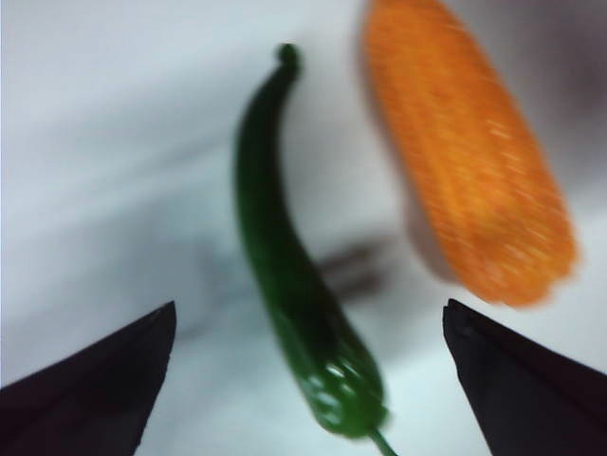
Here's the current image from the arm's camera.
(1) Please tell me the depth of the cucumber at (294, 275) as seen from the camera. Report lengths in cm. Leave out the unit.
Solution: 15.8
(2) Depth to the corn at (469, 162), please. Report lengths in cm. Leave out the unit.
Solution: 15.5
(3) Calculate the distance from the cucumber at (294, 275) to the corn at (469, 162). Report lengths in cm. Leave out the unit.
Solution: 7.5
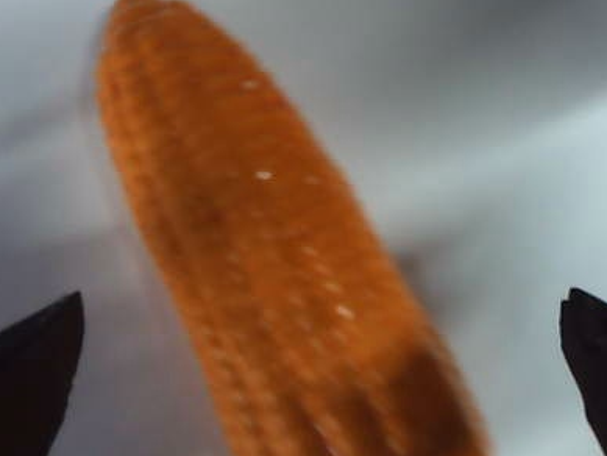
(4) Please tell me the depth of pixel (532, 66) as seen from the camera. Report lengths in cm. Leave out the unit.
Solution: 20.1
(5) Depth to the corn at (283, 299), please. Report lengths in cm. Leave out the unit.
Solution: 12.7
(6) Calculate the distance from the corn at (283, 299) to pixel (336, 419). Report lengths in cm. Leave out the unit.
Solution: 2.2
